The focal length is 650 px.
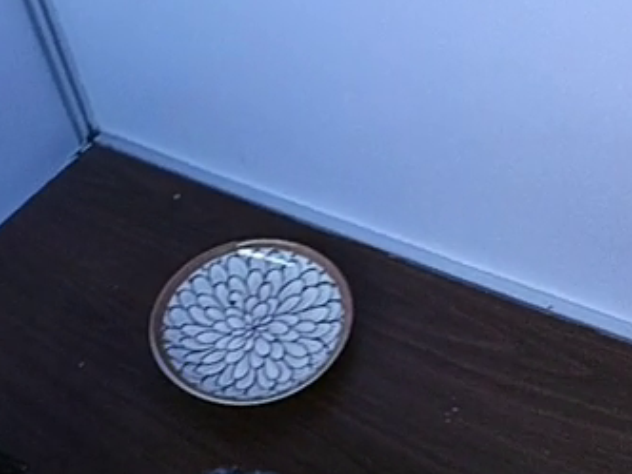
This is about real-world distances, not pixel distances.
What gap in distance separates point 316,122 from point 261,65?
0.087m

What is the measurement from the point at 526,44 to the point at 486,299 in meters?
0.283

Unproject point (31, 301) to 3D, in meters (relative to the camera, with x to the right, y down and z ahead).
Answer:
(-0.340, 0.084, 0.726)

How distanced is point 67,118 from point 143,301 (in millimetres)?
382

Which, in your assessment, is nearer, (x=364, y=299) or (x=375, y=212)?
(x=364, y=299)

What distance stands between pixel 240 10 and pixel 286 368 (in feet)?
1.215

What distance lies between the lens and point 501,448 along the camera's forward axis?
562 millimetres

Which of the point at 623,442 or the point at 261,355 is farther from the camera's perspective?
the point at 261,355

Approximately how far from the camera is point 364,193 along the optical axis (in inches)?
29.09

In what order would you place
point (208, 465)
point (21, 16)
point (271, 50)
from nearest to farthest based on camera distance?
point (208, 465) → point (271, 50) → point (21, 16)

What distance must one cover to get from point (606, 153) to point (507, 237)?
0.162 m

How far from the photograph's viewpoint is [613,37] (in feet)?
1.499

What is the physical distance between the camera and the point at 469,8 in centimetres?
51.0

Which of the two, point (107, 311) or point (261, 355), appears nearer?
point (261, 355)

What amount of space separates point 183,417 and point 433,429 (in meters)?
0.239

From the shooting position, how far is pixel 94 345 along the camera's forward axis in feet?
2.225

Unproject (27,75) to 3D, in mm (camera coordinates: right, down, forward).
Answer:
(-413, -229, 842)

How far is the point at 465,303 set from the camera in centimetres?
67.9

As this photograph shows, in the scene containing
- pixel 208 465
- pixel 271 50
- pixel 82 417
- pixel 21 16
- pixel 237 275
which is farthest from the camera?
pixel 21 16

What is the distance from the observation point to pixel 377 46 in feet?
1.935

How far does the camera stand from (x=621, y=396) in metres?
0.579

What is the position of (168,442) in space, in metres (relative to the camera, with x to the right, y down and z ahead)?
(-0.137, 0.201, 0.594)

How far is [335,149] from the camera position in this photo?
0.715m
